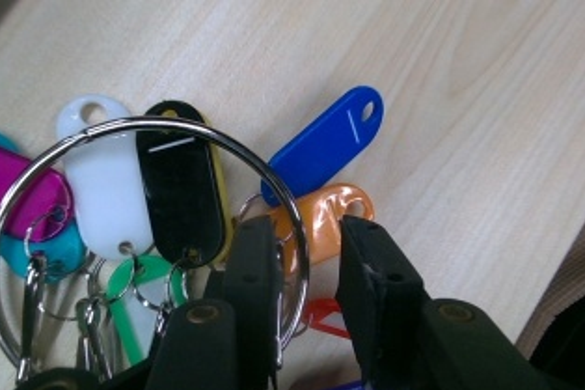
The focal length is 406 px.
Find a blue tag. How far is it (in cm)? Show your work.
Pixel: (325, 141)
Opposite edges: (316, 122), (349, 159)
Span in pixels = sqrt((349 - 316)^2 + (159 - 122)^2) = 50 px
Real span ≈ 1.5 cm
Depth = focal length * real span / span in pixels = 406 * 1.5 / 50 = 12.2 cm
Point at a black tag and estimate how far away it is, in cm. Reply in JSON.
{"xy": [181, 200], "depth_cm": 11.3}
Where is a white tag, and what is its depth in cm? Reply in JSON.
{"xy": [101, 187], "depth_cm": 11.3}
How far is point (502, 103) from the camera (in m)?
0.142
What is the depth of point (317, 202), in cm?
12.2
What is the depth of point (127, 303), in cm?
11.5
